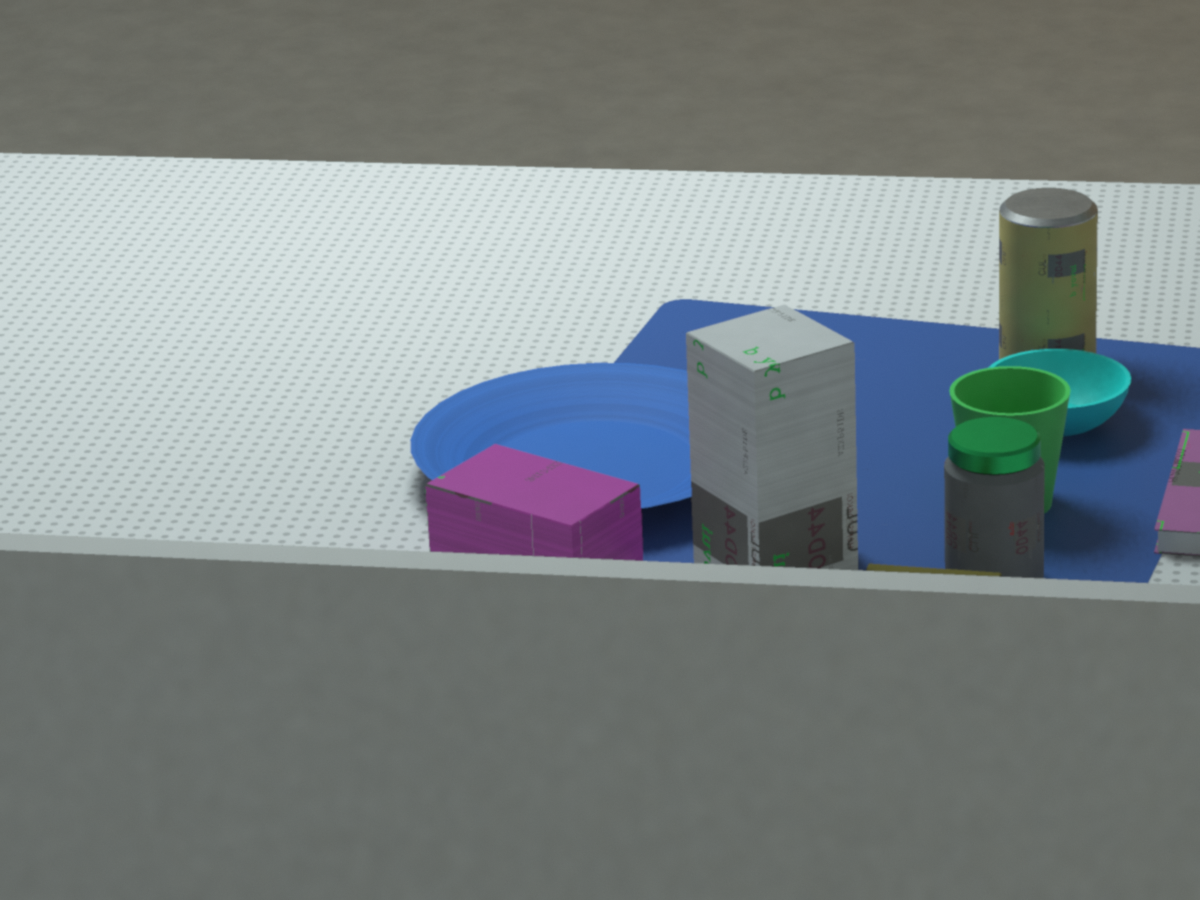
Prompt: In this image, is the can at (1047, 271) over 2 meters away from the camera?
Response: Yes

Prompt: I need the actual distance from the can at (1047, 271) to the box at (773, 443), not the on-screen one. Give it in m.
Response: 0.42

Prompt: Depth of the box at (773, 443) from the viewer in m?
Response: 2.36

